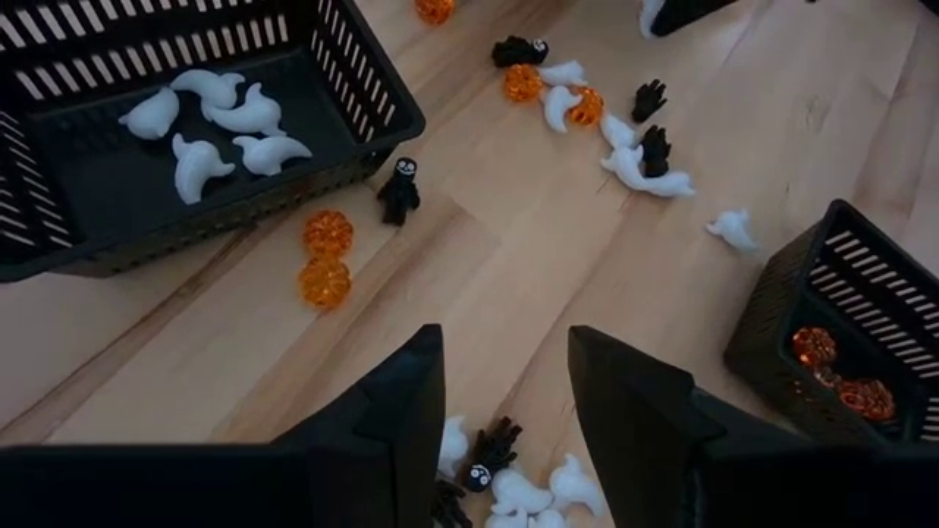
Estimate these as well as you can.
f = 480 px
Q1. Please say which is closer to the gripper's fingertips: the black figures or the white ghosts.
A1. The black figures

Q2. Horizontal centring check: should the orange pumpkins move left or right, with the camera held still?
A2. Right

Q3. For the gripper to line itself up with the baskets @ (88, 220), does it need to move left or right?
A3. Left

